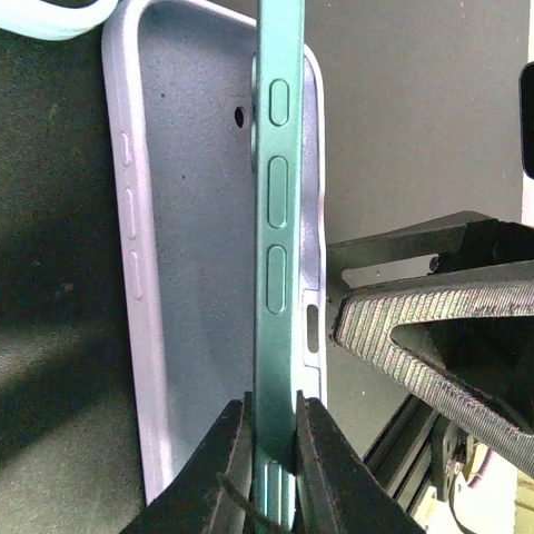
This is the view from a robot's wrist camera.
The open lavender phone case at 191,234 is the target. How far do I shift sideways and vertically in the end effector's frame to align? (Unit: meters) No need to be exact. left: 0.02, up: 0.03
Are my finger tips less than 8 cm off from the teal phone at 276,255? Yes.
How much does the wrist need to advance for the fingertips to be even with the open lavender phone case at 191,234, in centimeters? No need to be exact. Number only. 4
